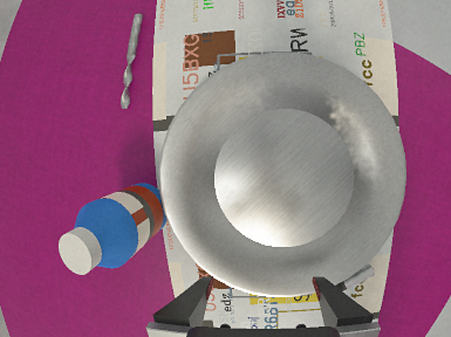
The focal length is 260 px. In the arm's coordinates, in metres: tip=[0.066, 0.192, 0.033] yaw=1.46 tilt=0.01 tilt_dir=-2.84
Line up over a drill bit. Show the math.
Drill bit: pixel (130, 59)
Where the gripper would land: (263, 237)
Offset right in the image ≈ -0.136 m
Offset up in the image ≈ 0.182 m
Image right, in the arm's axes = (cos(yaw), sin(yaw)) = (cos(1.46), sin(1.46)) = (0.111, 0.994)
Image up, in the arm's axes = (-sin(yaw), cos(yaw)) = (-0.994, 0.111)
Move = offset right * image right + offset up * image up = -0.136 * (0.111, 0.994) + 0.182 * (-0.994, 0.111) = (-0.196, -0.115) m
Target = tip + move = (0.066, 0.192) + (-0.196, -0.115) = (-0.130, 0.077) m
Distance to move = sqrt((-0.196)^2 + (-0.115)^2) = 0.227 m
Already lined up (within 0.02 m)? 0.227 >= 0.02, so no
